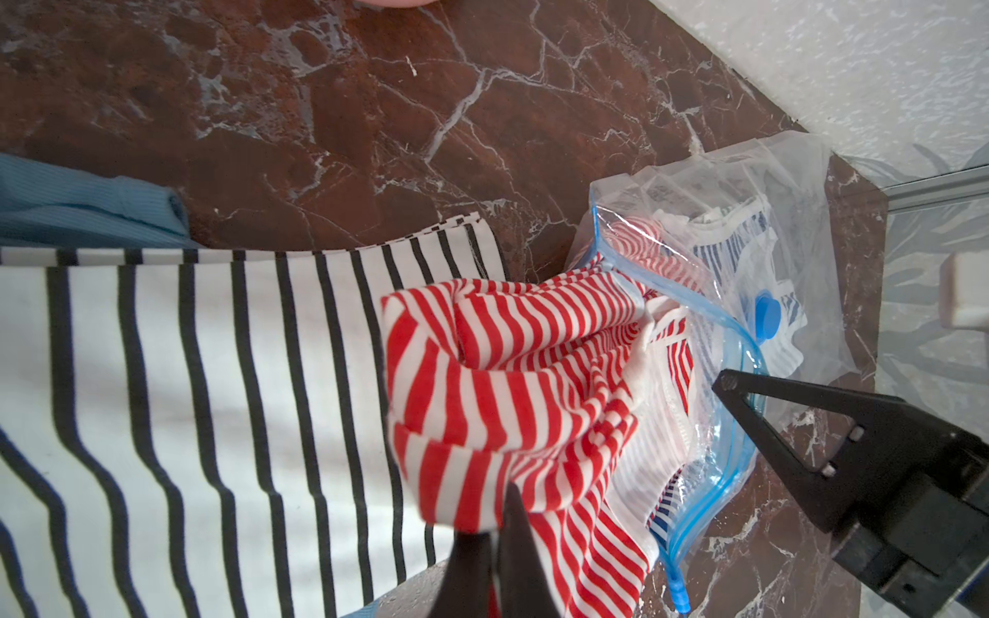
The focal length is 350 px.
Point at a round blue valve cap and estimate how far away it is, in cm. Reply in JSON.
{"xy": [768, 315], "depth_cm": 35.1}
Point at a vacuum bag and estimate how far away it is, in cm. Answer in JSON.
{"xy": [791, 214], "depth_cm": 41.2}
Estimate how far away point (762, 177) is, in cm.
38.6
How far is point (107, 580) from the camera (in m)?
0.140
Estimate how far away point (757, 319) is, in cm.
35.1
